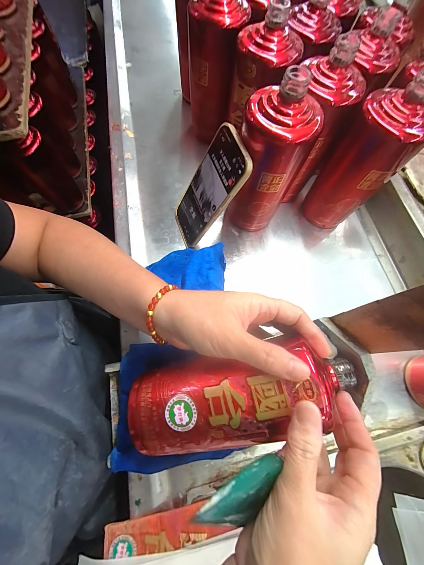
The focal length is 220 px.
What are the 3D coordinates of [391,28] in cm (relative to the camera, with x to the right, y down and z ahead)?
(21.5, -30.4, 26.8)

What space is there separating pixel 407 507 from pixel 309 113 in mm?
475

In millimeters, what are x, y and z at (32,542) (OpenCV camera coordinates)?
(-132, 191, 164)

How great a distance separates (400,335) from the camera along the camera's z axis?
161mm

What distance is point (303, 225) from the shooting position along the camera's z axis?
38.7 cm

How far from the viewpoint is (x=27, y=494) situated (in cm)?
16.9

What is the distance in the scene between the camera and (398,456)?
0.272 meters

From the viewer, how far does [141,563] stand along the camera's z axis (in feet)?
0.726

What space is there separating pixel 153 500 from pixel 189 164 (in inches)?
19.34

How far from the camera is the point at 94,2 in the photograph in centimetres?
89.7

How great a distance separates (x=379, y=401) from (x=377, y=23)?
46.0 centimetres

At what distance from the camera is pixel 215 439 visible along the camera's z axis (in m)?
0.180

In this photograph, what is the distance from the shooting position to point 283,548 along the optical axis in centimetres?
12.5

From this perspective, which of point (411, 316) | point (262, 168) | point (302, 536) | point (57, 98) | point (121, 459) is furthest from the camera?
point (57, 98)

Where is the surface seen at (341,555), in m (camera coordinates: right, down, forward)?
(0.073, 0.153, 0.125)

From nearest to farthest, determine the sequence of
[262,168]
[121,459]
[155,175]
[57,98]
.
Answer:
[121,459] → [262,168] → [155,175] → [57,98]

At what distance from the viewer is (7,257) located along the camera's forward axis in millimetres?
231

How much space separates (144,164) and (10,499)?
45.2 cm

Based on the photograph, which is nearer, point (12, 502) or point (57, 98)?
point (12, 502)

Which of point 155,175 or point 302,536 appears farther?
point 155,175

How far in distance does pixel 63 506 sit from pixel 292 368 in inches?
10.50

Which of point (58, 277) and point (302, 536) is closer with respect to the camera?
point (302, 536)

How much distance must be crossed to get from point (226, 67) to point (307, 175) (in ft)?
0.601
